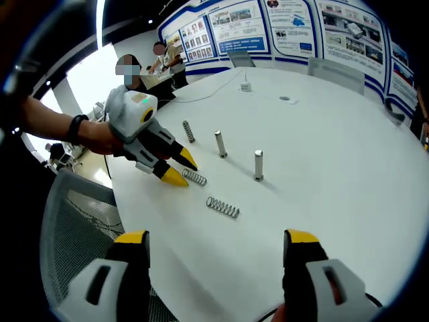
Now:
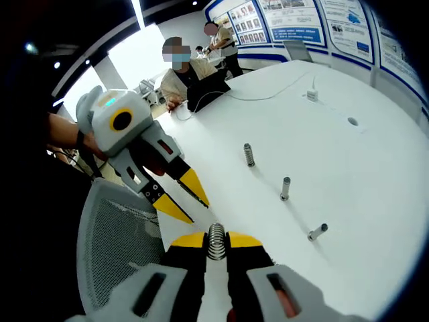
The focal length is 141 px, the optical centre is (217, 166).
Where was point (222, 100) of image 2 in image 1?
[169, 105]
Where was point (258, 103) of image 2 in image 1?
[198, 102]
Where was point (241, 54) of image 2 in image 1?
[189, 70]
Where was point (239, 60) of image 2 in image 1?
[187, 76]
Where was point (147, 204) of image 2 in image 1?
[107, 192]
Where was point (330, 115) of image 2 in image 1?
[262, 98]
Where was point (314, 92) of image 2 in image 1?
[246, 84]
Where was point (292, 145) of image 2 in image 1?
[226, 122]
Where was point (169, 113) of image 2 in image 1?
hidden
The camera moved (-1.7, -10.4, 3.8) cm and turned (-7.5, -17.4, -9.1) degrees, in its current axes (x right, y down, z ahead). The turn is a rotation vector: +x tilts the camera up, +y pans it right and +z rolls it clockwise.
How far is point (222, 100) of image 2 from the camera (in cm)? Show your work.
In image 1: (169, 105)
Lens distortion: too large to triangulate
Estimated depth ≈ 55.5 cm
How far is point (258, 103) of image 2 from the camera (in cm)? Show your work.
In image 1: (198, 102)
Lens distortion: too large to triangulate
Estimated depth ≈ 45.1 cm
